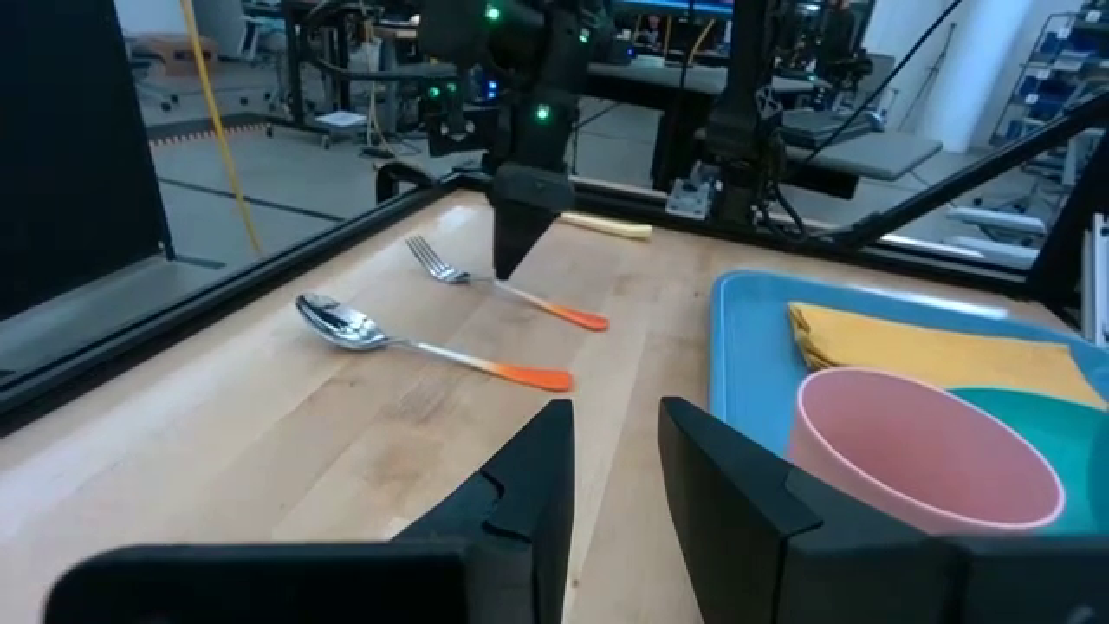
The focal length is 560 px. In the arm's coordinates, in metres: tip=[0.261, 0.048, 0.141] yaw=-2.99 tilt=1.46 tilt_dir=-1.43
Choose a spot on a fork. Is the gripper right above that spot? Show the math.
Fork: pixel (453, 274)
Spot straight below the gripper: below the picture
Gap right in the picture ~ -0.092 m
Gap up in the picture ~ 0.389 m
Picture right, in the arm's axes = (cos(yaw), sin(yaw)) = (cos(-2.99), sin(-2.99)) = (-0.989, -0.151)
Picture up, in the arm's axes = (-sin(yaw), cos(yaw)) = (0.151, -0.989)
Move = gap right * picture right + gap up * picture up = -0.092 * (-0.989, -0.151) + 0.389 * (0.151, -0.989) = (0.150, -0.371) m
New position = tip + move = (0.261, 0.048) + (0.150, -0.371) = (0.411, -0.323) m
Length of the move = sqrt(0.150**2 + (-0.371)**2) = 0.400 m
Lined up (within 0.02 m)? 0.400 >= 0.02, so no
